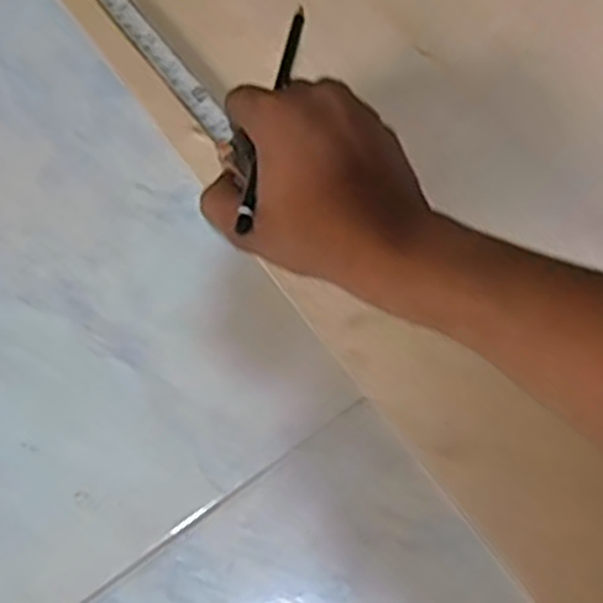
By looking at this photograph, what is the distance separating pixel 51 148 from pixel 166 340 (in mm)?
148

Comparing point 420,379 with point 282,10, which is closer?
point 420,379

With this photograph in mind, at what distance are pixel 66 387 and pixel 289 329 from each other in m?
0.139

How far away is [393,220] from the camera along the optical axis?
40.5 centimetres

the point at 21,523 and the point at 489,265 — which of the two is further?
the point at 21,523

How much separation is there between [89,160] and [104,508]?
8.60 inches

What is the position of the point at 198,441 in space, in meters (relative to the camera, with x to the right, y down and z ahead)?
(-0.062, 0.083, 0.491)

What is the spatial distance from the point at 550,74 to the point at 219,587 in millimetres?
377

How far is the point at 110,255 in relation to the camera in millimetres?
516

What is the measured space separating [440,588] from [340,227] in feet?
0.714

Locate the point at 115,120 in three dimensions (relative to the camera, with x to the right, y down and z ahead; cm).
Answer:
(-12.1, -11.7, 53.3)

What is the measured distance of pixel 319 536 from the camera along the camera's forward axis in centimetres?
47.9

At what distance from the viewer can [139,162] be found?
1.730 feet

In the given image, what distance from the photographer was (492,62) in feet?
1.781

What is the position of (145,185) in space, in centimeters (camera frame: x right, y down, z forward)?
(-10.0, -7.3, 52.4)

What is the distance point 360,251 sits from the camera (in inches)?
15.87

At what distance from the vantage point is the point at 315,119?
0.416 meters

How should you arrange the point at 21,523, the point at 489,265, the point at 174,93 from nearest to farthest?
the point at 489,265, the point at 21,523, the point at 174,93

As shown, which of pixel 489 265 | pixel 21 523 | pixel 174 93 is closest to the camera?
pixel 489 265

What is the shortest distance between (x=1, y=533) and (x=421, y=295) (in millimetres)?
278

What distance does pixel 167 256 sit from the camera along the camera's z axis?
515mm

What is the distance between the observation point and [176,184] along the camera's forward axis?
522 millimetres
